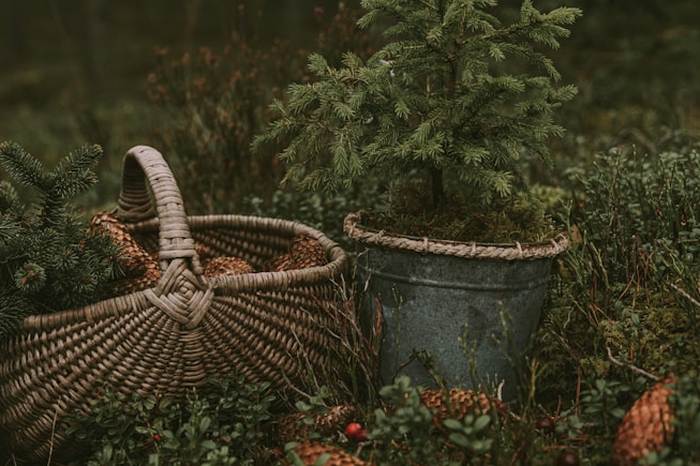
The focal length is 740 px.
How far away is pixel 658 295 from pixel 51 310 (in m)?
2.11

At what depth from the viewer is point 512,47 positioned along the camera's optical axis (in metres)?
2.45

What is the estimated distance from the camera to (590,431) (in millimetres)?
2344

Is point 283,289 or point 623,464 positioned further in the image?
point 283,289

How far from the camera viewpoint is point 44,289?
8.11ft

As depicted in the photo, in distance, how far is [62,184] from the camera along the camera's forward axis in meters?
2.49

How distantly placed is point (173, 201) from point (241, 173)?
1.76 meters

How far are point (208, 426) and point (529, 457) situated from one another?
3.11 feet

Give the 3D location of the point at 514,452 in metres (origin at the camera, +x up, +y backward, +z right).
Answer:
(-0.62, -2.15, 0.46)

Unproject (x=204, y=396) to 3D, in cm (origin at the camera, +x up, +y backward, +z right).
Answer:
(-56, -251, -50)

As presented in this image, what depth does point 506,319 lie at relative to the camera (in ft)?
8.07

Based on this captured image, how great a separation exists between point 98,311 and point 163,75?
235 centimetres

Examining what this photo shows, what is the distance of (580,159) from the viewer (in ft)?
14.1

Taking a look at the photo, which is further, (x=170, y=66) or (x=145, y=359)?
(x=170, y=66)

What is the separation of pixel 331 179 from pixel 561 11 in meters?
0.91

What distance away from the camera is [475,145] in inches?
99.0

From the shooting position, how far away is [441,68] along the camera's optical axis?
2.51 metres

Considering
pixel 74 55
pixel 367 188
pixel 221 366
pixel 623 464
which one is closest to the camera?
pixel 623 464

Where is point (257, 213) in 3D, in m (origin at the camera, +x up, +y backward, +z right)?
(0.10, -3.79, -0.48)

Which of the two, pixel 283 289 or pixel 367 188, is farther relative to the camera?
pixel 367 188

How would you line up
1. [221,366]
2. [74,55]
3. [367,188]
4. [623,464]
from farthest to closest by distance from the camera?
[74,55] → [367,188] → [221,366] → [623,464]

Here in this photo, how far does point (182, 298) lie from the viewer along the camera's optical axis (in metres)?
2.31

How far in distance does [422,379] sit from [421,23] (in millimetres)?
1217
